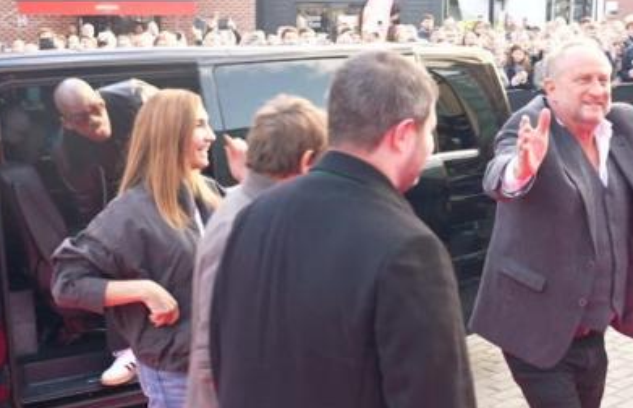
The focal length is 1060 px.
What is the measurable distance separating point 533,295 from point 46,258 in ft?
7.94

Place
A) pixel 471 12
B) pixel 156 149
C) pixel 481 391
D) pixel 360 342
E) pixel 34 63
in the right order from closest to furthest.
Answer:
pixel 360 342
pixel 156 149
pixel 34 63
pixel 481 391
pixel 471 12

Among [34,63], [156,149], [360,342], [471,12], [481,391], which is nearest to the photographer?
[360,342]

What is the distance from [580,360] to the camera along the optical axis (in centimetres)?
351

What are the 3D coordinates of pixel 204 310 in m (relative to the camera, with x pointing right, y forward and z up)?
(-0.30, 2.86, -0.29)

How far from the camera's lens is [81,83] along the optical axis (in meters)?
4.85

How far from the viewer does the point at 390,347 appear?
2.01 m

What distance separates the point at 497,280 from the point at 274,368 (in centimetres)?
163

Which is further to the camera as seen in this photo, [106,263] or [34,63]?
[34,63]

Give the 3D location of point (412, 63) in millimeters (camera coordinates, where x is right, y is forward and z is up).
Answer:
(207, 2278, 304)

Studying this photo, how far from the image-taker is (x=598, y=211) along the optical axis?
351 cm

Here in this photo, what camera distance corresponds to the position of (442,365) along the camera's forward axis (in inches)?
80.6

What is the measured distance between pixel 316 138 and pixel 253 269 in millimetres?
815

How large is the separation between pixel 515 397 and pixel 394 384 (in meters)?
3.95

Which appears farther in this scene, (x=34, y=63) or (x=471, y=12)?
(x=471, y=12)

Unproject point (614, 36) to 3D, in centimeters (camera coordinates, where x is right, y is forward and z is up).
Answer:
(519, 1821, 292)

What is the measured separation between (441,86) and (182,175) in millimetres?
2810

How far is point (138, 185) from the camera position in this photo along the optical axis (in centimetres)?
348

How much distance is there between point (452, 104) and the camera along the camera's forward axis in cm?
597

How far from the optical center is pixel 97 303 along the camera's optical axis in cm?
344

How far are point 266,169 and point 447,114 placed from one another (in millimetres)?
3197

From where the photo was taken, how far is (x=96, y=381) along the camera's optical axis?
5.04 metres

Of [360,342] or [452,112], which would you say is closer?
[360,342]
